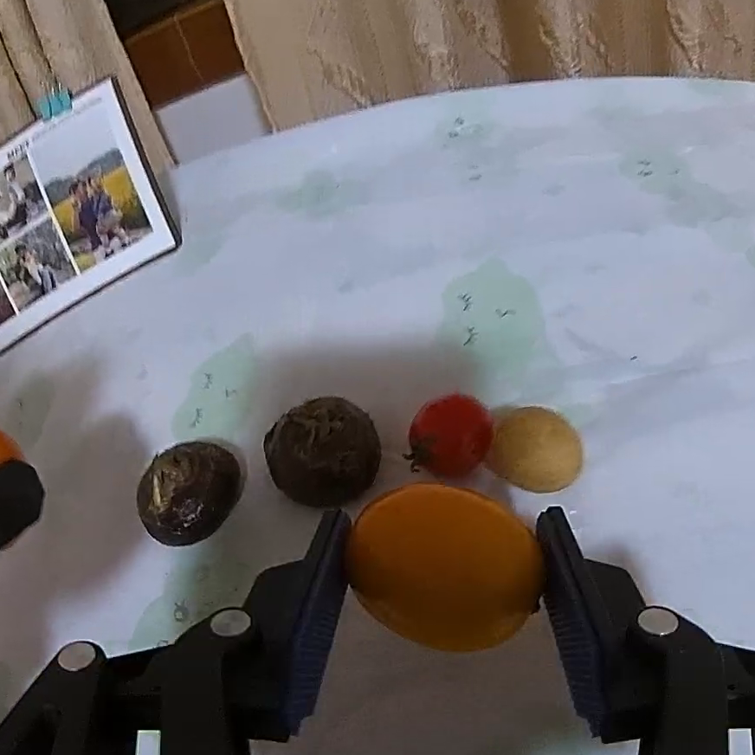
At what distance from the camera does the pale yellow fruit seen at [536, 448] appear? A rough figure will do. 15 cm.
Seen from the camera, which is farther off, the red tomato or the tablecloth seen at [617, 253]? The tablecloth.
Do you know how wide the pale yellow fruit seen at [536, 448] is? A rough figure will do. 3 cm.
Determine whether the clipped photo board or the yellow-orange fruit seen at [446, 566] is closer to the camera. The yellow-orange fruit.
